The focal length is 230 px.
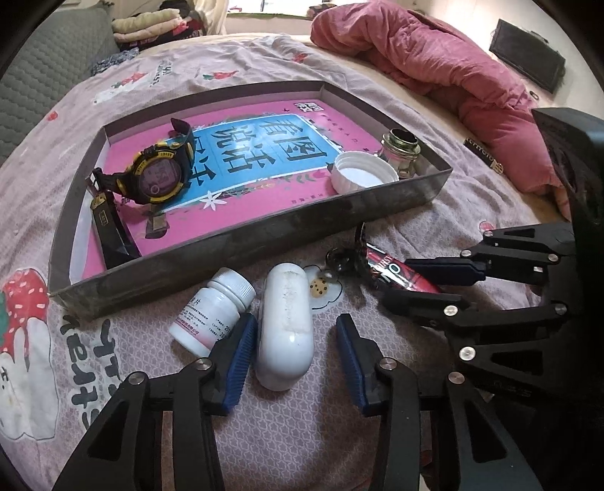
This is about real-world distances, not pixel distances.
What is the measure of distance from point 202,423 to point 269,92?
0.329 meters

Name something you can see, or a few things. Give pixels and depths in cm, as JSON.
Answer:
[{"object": "white case", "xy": [284, 324], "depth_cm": 9.0}]

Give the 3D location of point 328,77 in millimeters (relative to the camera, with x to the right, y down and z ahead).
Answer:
(65, -386, 384)

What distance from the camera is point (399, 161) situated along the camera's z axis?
0.574ft

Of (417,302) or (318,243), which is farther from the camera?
(318,243)

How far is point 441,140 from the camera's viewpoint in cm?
27.6

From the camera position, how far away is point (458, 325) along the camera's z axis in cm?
8.8

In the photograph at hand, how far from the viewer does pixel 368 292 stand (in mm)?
141

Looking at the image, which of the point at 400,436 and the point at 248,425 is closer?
the point at 400,436

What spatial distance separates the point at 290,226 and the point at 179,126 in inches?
7.05

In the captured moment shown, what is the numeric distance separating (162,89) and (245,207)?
36.0cm

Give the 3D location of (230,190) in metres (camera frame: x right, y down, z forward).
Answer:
(-0.048, -0.049, 0.155)

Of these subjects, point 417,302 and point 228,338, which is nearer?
point 228,338

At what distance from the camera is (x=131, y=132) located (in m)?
0.193

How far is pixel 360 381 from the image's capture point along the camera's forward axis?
0.238ft

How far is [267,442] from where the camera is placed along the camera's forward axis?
86mm

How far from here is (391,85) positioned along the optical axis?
0.488 meters

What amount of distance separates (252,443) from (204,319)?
0.216ft
